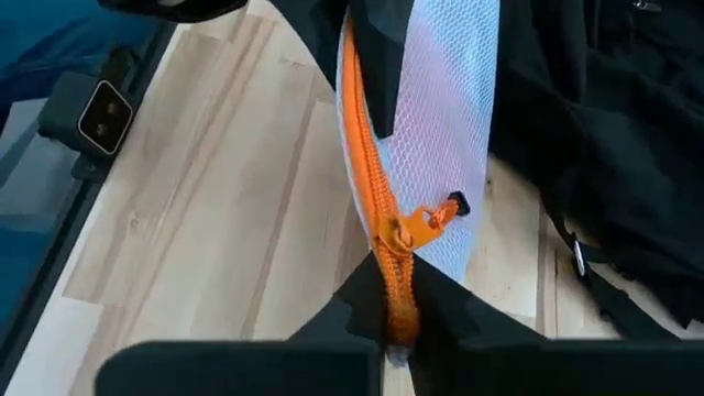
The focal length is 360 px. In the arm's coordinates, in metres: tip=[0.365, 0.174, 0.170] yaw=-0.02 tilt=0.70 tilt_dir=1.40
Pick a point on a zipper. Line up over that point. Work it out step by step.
Zipper: pixel (380, 221)
Going straight down, the gripper lands at: (389, 260)
Gap right in the picture ≈ -0.006 m
Gap up in the picture ≈ 0.007 m
Picture right, in the arm's axes = (cos(yaw), sin(yaw)) = (cos(-0.02), sin(-0.02)) = (1.000, -0.020)
Picture up, in the arm's axes = (-sin(yaw), cos(yaw)) = (0.020, 1.000)
Move = gap right × picture right + gap up × picture up = -0.006 × (1.000, -0.020) + 0.007 × (0.020, 1.000) = (-0.006, 0.007) m
Goal = tip + move = (0.365, 0.174) + (-0.006, 0.007) = (0.359, 0.181) m
Length of the move = √((-0.006)² + 0.007²) = 0.009 m
Lined up before moving (within 0.02 m)? 0.009 < 0.02, so yes
